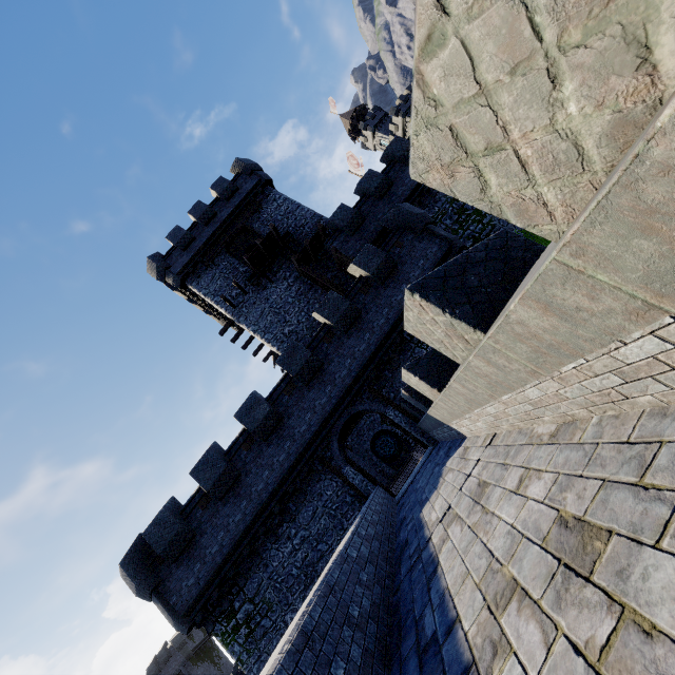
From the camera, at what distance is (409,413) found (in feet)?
48.0

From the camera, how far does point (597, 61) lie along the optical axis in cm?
114

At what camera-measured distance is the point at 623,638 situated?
1397 millimetres

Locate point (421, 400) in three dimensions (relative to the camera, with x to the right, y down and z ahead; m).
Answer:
(2.51, 1.88, 10.09)

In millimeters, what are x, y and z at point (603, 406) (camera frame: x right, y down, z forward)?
(2008, 521, 2545)

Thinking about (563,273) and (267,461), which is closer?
(563,273)

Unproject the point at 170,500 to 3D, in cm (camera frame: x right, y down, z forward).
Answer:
(-749, 730, 1512)

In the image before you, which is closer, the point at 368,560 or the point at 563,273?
the point at 563,273

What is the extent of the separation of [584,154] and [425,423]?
10.5 meters

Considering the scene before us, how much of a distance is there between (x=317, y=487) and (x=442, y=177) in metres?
14.6

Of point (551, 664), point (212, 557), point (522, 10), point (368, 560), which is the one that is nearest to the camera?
point (522, 10)

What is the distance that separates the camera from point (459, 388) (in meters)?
4.70

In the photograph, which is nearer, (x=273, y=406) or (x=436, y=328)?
(x=436, y=328)

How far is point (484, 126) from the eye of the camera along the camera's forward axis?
158 centimetres

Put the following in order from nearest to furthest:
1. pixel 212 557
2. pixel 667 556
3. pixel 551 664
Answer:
pixel 667 556
pixel 551 664
pixel 212 557

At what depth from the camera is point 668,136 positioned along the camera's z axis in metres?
0.95

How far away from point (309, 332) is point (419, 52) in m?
20.4

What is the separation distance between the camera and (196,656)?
1951 inches

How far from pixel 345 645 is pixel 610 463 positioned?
3.00m

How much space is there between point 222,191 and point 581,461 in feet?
91.5

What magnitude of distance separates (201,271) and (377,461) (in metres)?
22.0

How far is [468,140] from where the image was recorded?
1.69 metres

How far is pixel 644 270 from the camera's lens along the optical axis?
1.35 m
